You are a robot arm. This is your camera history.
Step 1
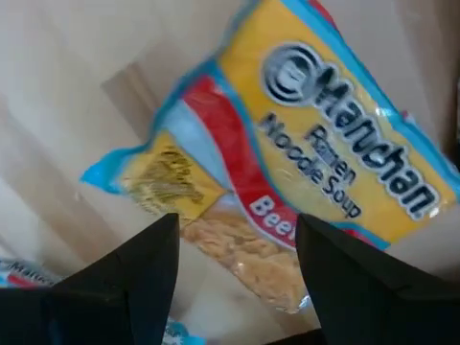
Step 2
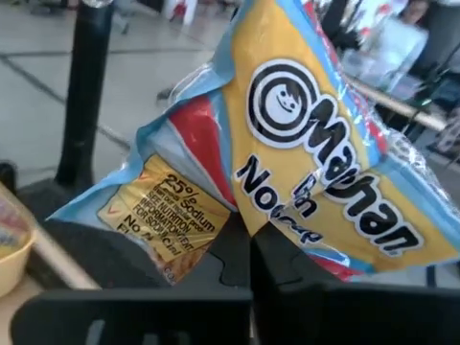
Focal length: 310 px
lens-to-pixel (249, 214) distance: 3.8 inches.
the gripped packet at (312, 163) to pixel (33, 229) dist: 12.4 inches.
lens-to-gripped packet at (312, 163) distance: 3.9 inches.
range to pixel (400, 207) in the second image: 4.3 inches.
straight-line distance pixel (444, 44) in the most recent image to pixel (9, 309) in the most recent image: 134.7 inches.
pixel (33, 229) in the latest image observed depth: 12.0 inches.
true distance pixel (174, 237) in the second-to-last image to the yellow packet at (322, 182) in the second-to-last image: 2.7 inches.
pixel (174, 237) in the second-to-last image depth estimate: 3.7 inches.
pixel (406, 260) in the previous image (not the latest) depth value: 7.5 inches.
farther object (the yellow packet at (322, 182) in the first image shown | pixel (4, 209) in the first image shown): Pixel (4, 209) in the first image shown.
